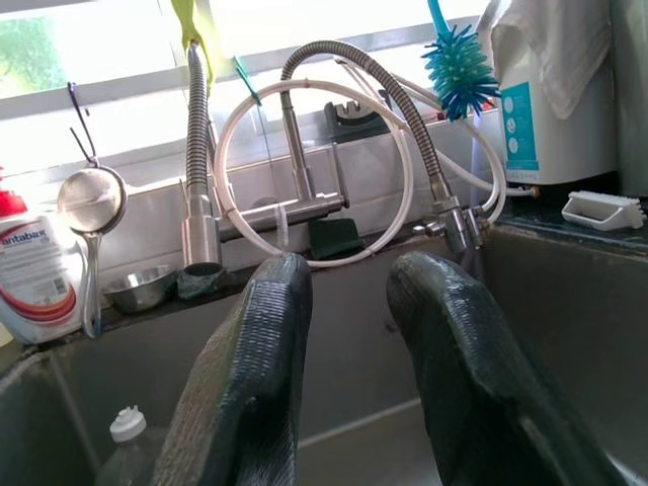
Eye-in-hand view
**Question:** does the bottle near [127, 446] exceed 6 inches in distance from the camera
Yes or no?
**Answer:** Yes.

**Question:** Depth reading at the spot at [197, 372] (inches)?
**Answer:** 2.5 inches.

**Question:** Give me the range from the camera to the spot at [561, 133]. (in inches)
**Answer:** 17.4 inches.

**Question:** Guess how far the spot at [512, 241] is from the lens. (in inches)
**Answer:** 17.7 inches.

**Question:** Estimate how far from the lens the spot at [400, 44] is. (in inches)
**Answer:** 21.3 inches.

